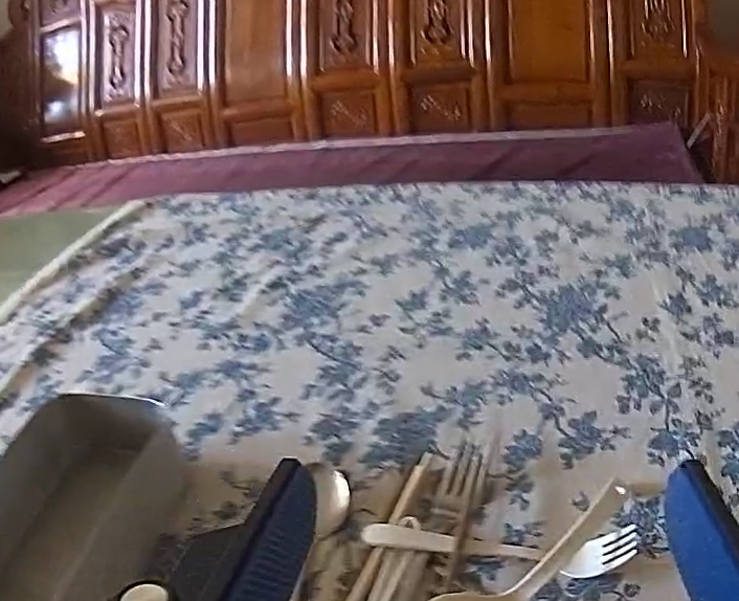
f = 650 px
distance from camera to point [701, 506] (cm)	9.2
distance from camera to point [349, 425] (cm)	44.2
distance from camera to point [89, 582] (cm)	30.1
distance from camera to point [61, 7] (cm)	167.3
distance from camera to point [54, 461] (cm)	43.0
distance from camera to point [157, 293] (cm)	67.0
